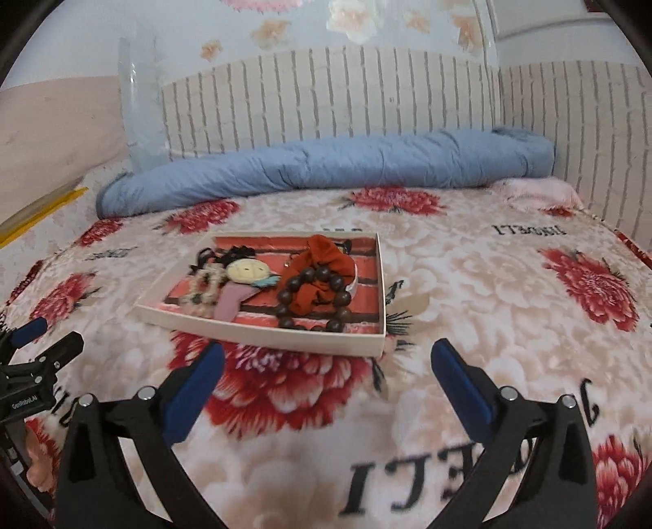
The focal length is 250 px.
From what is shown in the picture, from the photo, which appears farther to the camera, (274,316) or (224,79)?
(224,79)

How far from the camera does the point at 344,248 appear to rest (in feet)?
1.310

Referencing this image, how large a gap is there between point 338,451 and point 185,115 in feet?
4.772

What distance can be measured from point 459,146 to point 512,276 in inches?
23.95

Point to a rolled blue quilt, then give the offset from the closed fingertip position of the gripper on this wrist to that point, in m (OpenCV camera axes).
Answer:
[326, 166], offset (-0.002, -0.357, 0.629)

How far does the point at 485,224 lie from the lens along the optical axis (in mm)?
501

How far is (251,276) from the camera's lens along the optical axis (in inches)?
12.76

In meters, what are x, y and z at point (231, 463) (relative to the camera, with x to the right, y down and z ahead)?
(-0.079, 0.163, 0.149)

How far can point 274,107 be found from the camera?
3.296 ft

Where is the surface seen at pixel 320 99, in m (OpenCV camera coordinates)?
(-0.030, -0.787, 0.989)

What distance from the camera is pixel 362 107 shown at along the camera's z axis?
3.302 feet

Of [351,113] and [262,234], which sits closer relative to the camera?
[262,234]

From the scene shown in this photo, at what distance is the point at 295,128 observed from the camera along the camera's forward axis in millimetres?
1066

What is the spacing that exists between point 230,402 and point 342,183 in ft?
2.322

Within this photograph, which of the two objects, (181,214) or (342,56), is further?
(342,56)

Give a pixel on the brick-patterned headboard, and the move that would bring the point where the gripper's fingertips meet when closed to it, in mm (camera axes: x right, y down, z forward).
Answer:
(326,97), offset (-2, -831, 852)

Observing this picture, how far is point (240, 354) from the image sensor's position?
0.844 feet

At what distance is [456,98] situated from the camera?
3.079 ft

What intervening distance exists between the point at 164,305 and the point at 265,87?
110.6 centimetres
